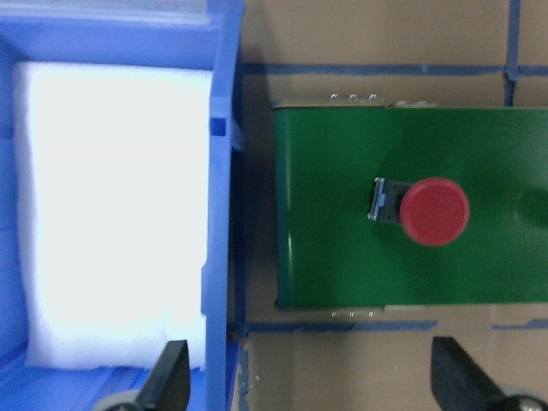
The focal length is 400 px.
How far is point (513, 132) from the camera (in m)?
0.288
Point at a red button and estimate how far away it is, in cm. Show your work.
Position in the image: (434, 209)
Edges: (434, 177), (434, 246)
Size in pixels = 246 − 177 = 69 px
True size ≈ 4.4 cm
Depth = focal length × true size / size in pixels = 400 × 4.4 / 69 = 25.5 cm
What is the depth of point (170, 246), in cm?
32.6
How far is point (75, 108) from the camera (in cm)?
31.6
